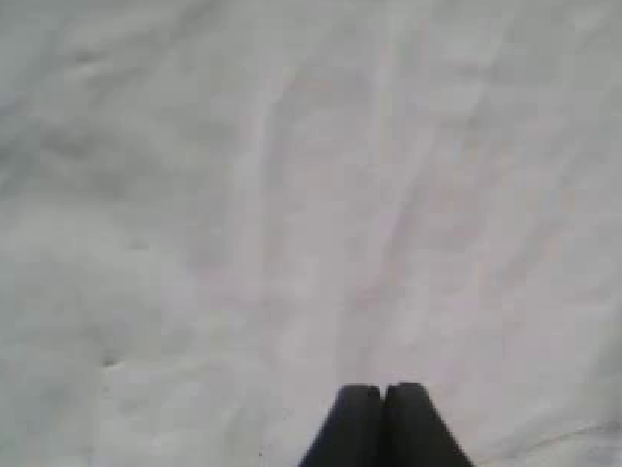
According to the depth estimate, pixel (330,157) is 201 mm from the camera.
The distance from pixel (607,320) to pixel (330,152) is 120 mm.
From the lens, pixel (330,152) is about 200 mm away.
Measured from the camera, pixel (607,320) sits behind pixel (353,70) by 56 mm.
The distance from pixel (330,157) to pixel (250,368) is 65 mm.
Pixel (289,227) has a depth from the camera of 205 mm.
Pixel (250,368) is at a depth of 217 mm.
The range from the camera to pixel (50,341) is 198 mm.
